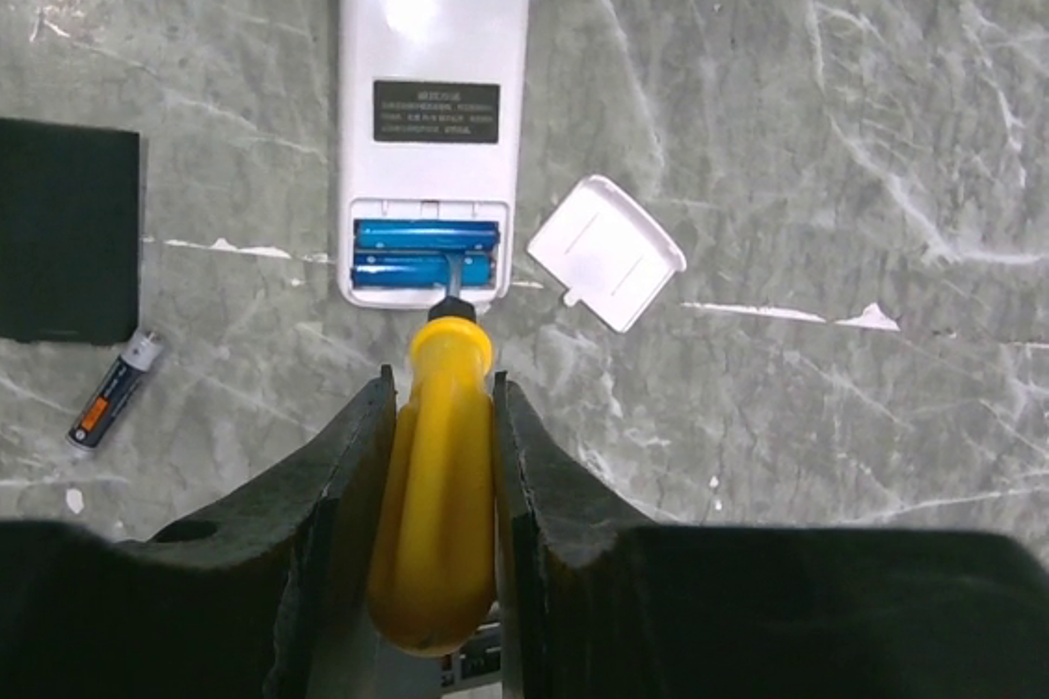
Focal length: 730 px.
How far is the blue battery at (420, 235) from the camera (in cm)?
22.3
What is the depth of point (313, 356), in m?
0.24
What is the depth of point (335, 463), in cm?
10.0
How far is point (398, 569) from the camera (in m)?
0.11
